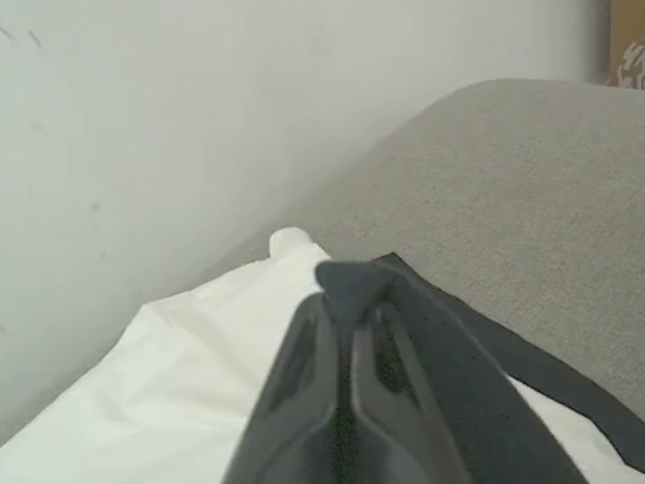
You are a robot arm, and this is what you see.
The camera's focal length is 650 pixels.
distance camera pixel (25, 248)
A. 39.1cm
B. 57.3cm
B
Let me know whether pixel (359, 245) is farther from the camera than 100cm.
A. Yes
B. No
B
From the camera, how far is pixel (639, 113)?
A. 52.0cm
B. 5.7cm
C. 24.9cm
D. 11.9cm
A
